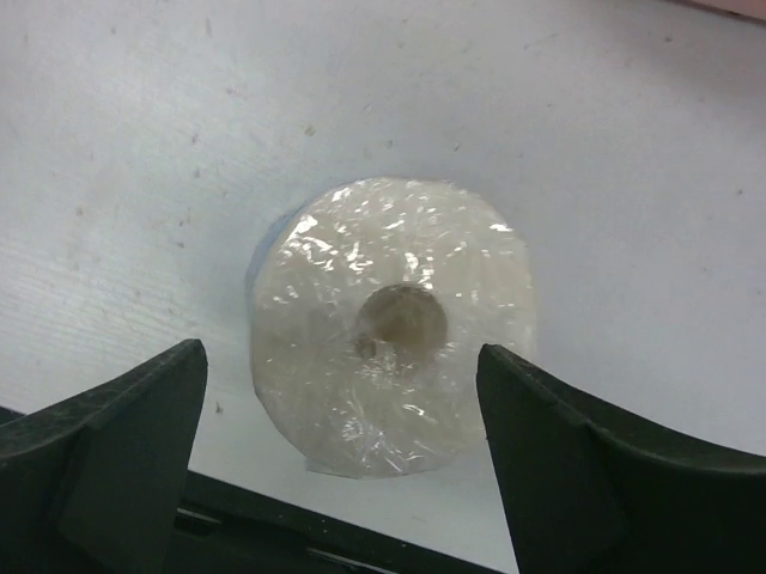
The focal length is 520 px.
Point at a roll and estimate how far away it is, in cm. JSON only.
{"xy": [387, 280], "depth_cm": 17.9}
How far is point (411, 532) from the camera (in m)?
0.31
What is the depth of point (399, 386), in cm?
18.3
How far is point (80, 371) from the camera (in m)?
0.27
